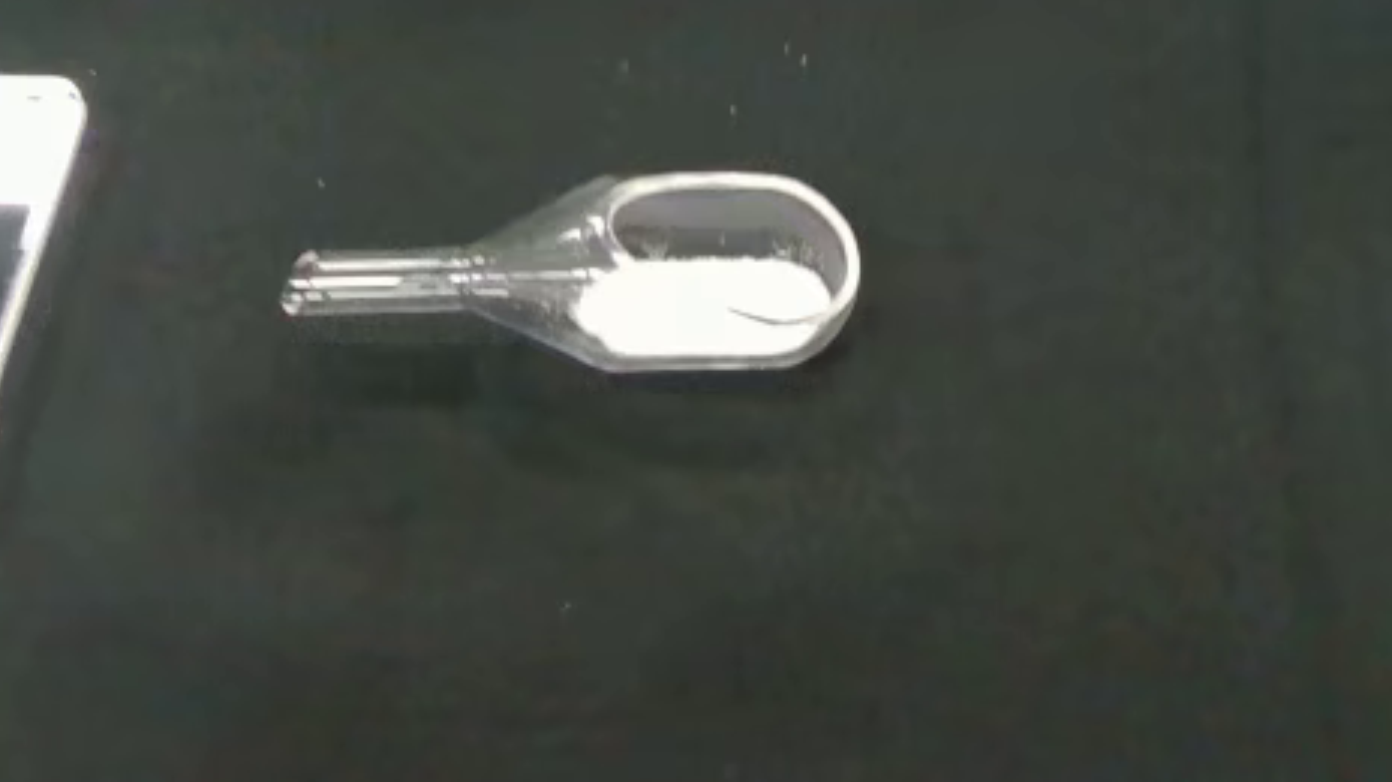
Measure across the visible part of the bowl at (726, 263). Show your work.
Real size ≈ 10.7 cm
Opposite edges: (286, 281), (860, 269)
Size in pixels = sqrt((860 - 286)^2 + (281 - 269)^2) = 574 px
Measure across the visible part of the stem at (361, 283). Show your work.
Real size ≈ 3.6 cm
Opposite edges: (286, 287), (469, 278)
Size in pixels = sqrt((469 - 286)^2 + (287 - 278)^2) = 183 px
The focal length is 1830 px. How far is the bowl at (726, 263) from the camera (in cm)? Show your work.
Distance from the camera = focal length * real size / size in pixels = 1830 * 10.7 / 574 = 34.1 cm
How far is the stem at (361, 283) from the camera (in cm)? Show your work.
Distance from the camera = focal length * real size / size in pixels = 1830 * 3.6 / 183 = 36.0 cm
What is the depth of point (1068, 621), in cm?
30.7
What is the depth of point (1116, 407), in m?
0.326
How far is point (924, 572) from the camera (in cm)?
31.3
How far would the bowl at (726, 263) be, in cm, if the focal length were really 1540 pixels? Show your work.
Distance from the camera = focal length * real size / size in pixels = 1540 * 10.7 / 574 = 28.7 cm
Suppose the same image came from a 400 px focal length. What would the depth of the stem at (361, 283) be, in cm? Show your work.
Distance from the camera = focal length * real size / size in pixels = 400 * 3.6 / 183 = 7.9 cm
